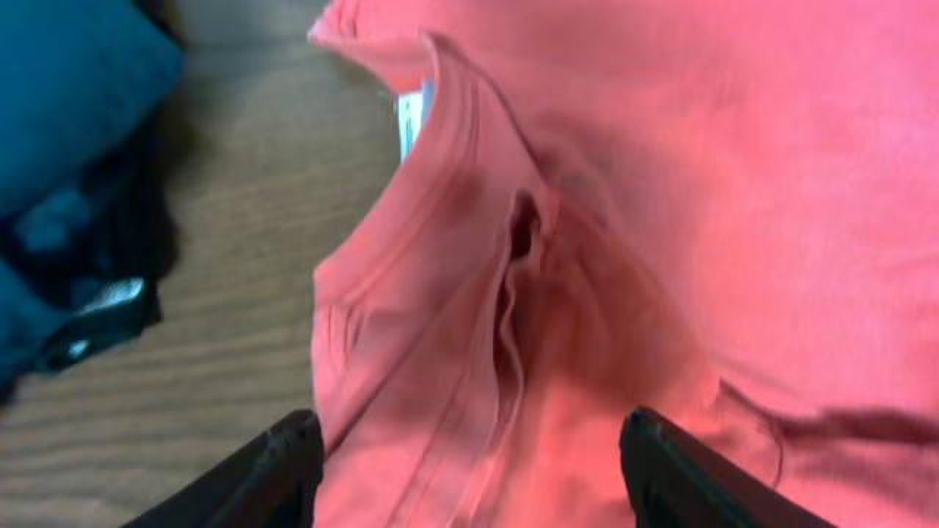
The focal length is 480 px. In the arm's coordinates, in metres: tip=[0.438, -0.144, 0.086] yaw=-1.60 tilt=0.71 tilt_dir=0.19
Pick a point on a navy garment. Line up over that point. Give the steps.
Navy garment: at (90, 57)
Where the gripper would land: (509, 408)
Offset right in the image ≈ -0.130 m
Offset up in the image ≈ 0.111 m
Image right, in the arm's axes = (cos(yaw), sin(yaw)) = (cos(-1.60), sin(-1.60)) = (-0.029, -1.000)
Image up, in the arm's axes = (-sin(yaw), cos(yaw)) = (1.000, -0.029)
Move = offset right × image right + offset up × image up = -0.130 × (-0.029, -1.000) + 0.111 × (1.000, -0.029) = (0.115, 0.127) m
New position = tip + move = (0.438, -0.144) + (0.115, 0.127) = (0.553, -0.017) m
Distance to move = √(0.115² + 0.127²) = 0.171 m
Already lined up (within 0.02 m)? 0.171 ≥ 0.02, so no
